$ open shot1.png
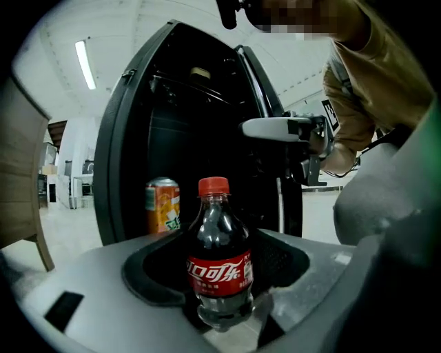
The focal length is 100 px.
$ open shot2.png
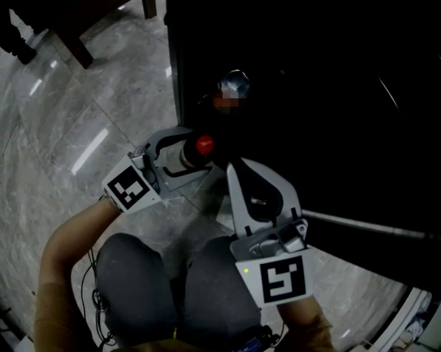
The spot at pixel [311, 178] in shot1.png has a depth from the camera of 12.9 cm.
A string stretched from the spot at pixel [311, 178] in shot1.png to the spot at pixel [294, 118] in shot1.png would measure 9.1 cm.
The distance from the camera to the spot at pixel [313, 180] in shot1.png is 13.0 cm.
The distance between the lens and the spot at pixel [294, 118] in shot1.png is 10.6 cm.
